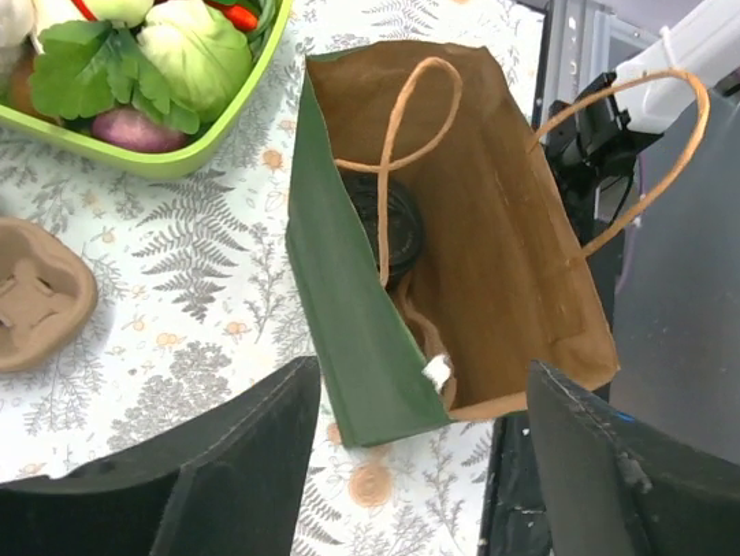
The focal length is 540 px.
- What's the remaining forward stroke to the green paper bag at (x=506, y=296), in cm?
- 16.9 centimetres
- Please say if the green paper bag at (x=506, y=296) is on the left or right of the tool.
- right
